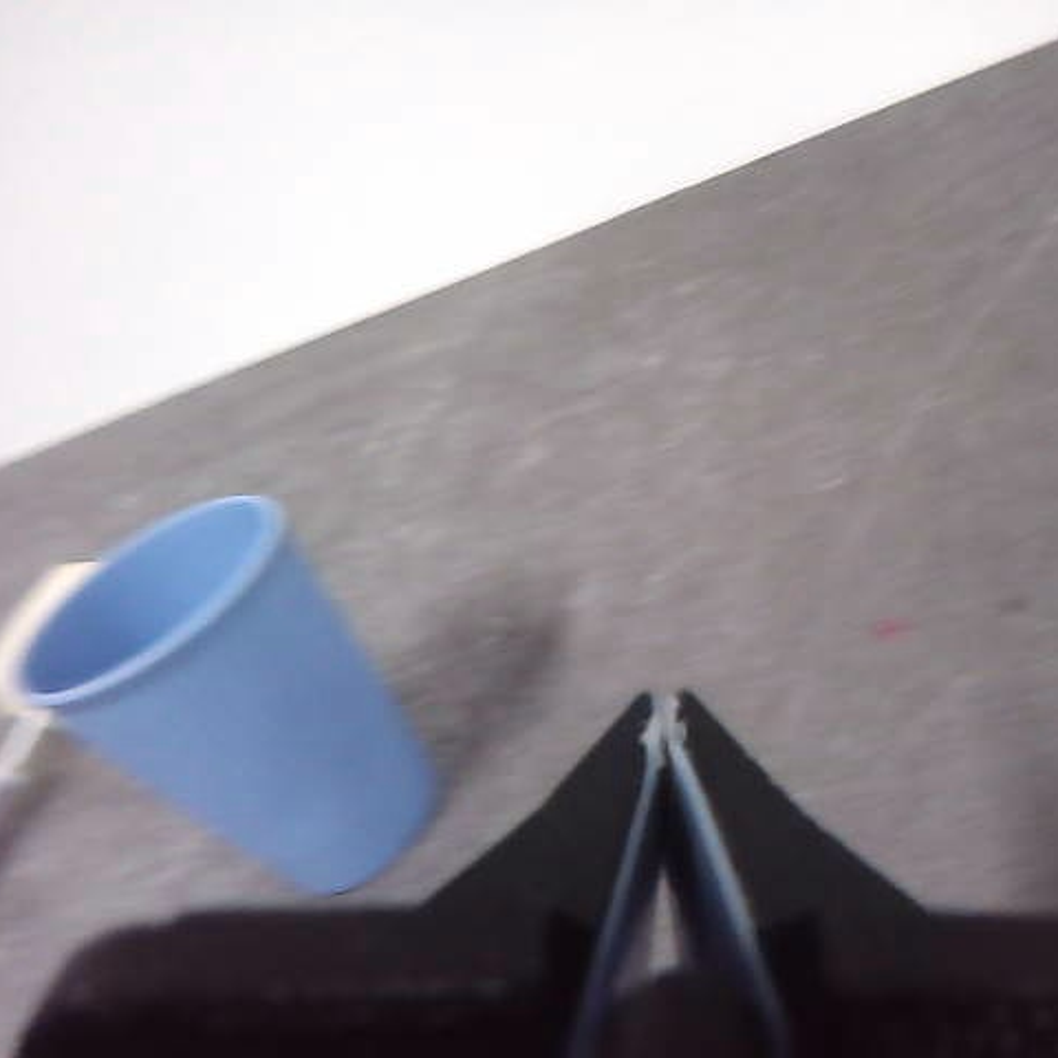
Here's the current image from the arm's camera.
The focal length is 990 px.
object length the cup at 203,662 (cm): 12.7
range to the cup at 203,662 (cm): 25.0
